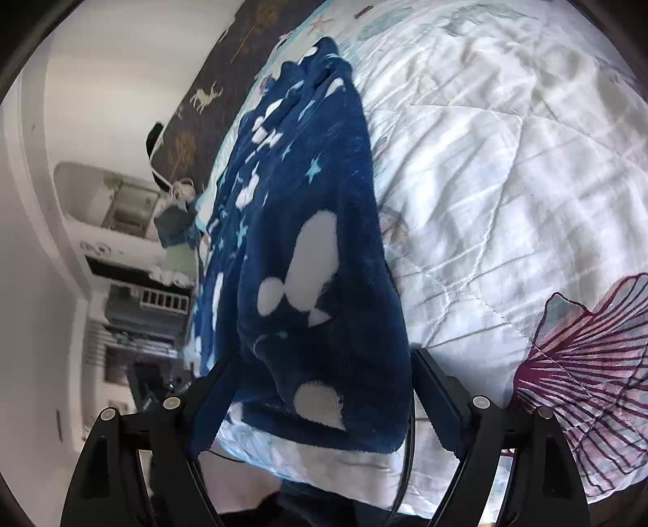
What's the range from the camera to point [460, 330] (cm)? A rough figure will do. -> 10 cm
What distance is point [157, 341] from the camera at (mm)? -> 3678 mm
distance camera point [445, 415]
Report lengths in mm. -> 71 mm
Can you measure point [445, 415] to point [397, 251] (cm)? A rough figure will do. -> 9 cm
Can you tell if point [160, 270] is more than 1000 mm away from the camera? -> yes
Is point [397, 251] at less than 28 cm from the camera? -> yes
